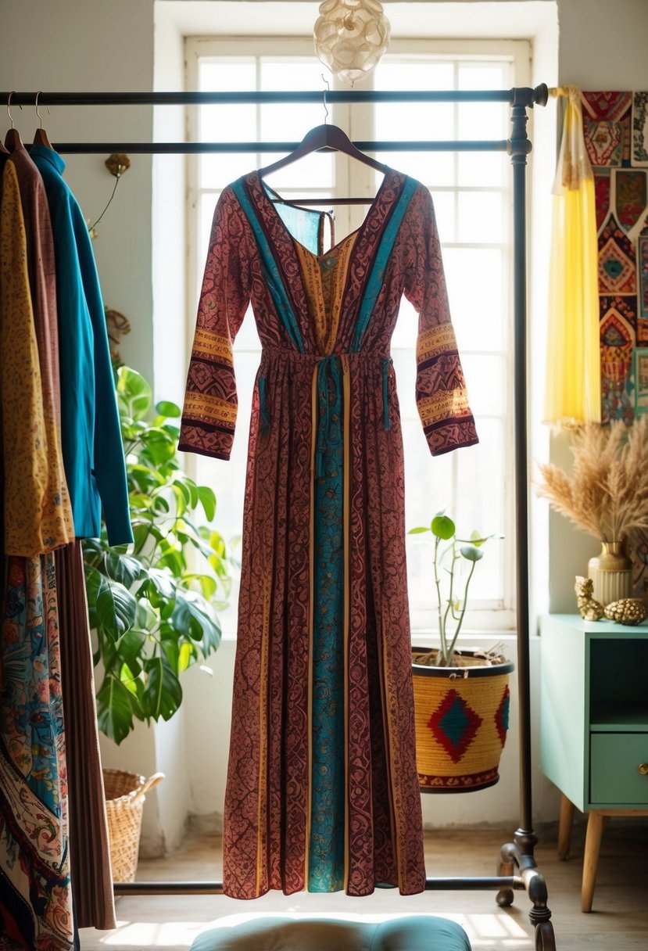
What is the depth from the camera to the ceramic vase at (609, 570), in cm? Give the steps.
Edge pixels: (604, 543), (604, 607)
True span across the view ≈ 17.8 cm
Apparent span = 607 - 543 = 64 px
Focal length ≈ 870 px
Distance from the camera = focal length · true span / apparent span = 870 · 17.8 / 64 = 242.0 cm
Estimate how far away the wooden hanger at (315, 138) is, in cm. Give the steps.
Edge pixels: (328, 89), (259, 177)
True span across the view ≈ 23.0 cm
Apparent span = √((328 - 259)² + (177 - 89)²) = 112 px
Distance from the camera = focal length · true span / apparent span = 870 · 23.0 / 112 = 178.7 cm
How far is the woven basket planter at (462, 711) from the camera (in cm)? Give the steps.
Edge pixels: (462, 650), (462, 792)
True span across the view ≈ 36.0 cm
Apparent span = 792 - 650 = 142 px
Distance from the camera = focal length · true span / apparent span = 870 · 36.0 / 142 = 220.6 cm
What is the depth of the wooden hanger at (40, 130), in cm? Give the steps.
Edge pixels: (37, 92), (49, 149)
True span across the view ≈ 11.1 cm
Apparent span = √((49 - 37)² + (149 - 92)²) = 58 px
Distance from the camera = focal length · true span / apparent span = 870 · 11.1 / 58 = 166.5 cm
